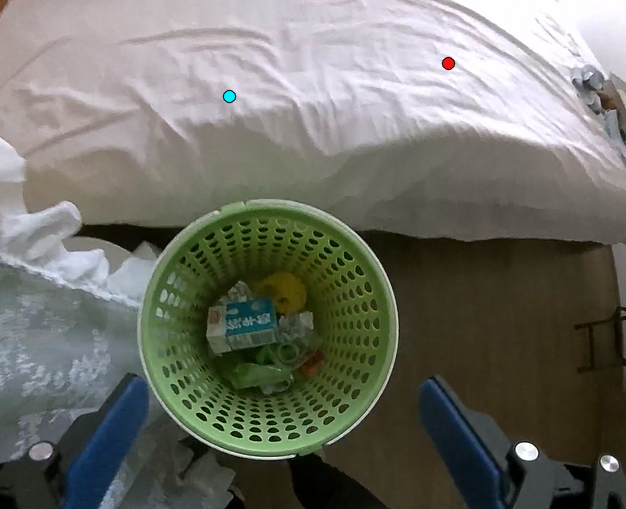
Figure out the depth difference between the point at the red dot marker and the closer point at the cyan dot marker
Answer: 10.8 centimetres behind.
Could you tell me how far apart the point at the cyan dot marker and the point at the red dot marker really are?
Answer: Roughly 39.5 centimetres.
